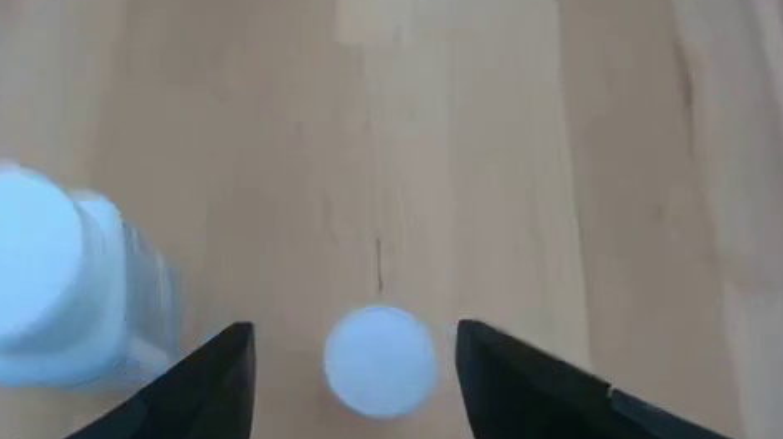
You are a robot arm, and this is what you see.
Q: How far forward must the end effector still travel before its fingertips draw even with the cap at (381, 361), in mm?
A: 13 mm
